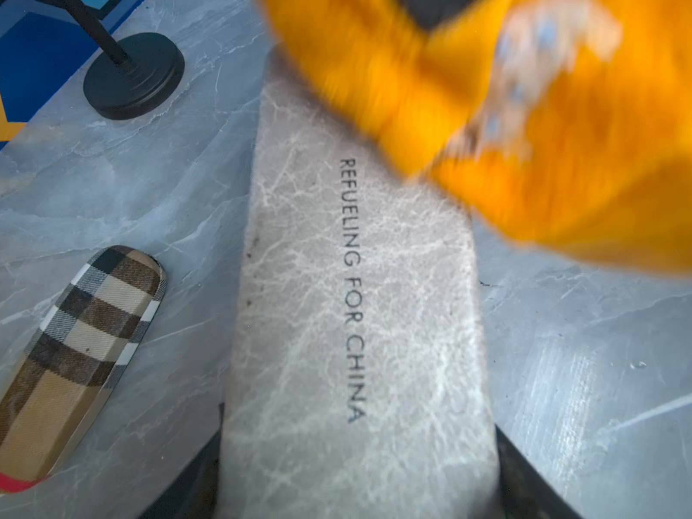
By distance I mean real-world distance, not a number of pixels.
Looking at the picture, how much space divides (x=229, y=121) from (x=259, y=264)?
27.5 cm

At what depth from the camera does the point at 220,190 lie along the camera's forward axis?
278 mm

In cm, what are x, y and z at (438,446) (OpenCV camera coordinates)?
(2.4, 4.6, 7.5)

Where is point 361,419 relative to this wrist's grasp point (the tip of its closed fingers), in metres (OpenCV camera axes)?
(-0.001, -0.009, -0.018)

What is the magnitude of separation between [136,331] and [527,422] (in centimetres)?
27.8

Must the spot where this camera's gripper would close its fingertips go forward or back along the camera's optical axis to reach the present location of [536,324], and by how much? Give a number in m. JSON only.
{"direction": "forward", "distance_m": 0.100}

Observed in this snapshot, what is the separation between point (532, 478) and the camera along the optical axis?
74mm

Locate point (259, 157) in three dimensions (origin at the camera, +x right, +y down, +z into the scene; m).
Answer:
(-0.029, -0.032, 0.099)

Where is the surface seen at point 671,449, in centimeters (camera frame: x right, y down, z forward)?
(19.1, 10.4, 16.2)

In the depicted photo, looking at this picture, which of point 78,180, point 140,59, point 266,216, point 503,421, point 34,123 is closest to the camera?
point 266,216

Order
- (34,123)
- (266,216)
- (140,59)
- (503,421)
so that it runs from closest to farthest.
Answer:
(266,216)
(503,421)
(140,59)
(34,123)

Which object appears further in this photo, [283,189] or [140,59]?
[140,59]

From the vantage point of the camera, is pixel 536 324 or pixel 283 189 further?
pixel 536 324

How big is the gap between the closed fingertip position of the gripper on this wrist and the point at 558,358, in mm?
164

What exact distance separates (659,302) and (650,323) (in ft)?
0.054

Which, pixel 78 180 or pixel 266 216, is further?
pixel 78 180

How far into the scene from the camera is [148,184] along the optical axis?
297 millimetres

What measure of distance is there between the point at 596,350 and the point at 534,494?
6.53 inches

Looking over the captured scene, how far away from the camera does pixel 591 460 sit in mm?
167

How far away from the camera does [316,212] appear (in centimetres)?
9.1

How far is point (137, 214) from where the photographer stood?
0.286 m

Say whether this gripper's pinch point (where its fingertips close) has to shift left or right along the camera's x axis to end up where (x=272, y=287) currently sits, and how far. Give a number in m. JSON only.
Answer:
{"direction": "left", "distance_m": 0.026}

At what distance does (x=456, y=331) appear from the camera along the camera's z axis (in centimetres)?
8.1

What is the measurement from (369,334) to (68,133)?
44.1 cm

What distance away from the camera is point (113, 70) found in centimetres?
33.8

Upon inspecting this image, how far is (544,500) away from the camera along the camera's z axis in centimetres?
6.9

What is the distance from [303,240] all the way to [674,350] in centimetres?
24.9
